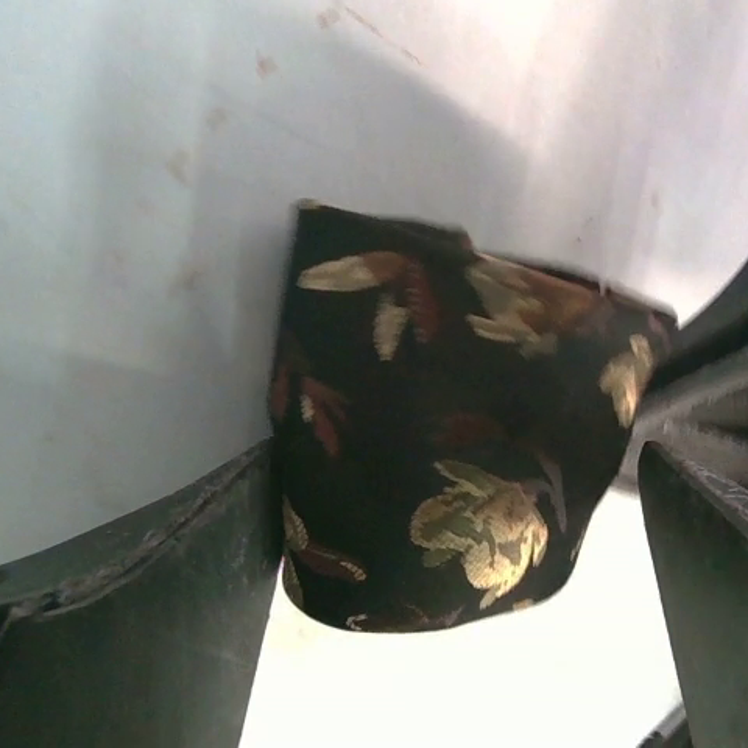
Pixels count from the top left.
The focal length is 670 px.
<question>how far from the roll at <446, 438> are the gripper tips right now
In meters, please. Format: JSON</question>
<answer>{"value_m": 0.021}</answer>
